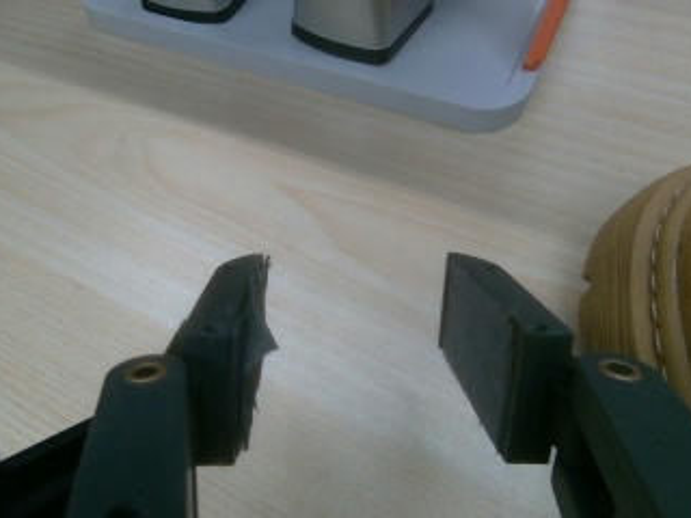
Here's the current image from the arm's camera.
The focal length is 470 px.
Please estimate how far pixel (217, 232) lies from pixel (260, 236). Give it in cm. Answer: Around 1.7 cm, point to point.
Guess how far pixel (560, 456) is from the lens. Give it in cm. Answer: 7.2 cm or so.
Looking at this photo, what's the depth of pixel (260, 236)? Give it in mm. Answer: Looks like 171 mm.
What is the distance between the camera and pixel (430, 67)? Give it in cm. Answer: I'd estimate 20.0 cm.
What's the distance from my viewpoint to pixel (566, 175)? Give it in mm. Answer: It's 182 mm away.
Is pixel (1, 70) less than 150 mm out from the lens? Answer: no
